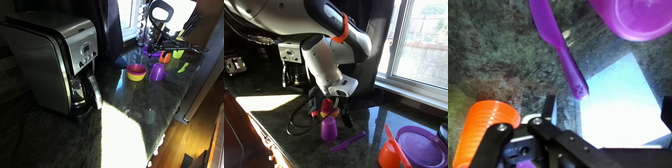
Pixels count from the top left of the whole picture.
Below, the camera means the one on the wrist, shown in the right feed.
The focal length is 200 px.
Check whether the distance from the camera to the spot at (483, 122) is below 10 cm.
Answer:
No.
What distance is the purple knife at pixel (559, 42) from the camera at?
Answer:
Approx. 22.1 cm.
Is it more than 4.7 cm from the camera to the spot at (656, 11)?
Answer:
Yes.
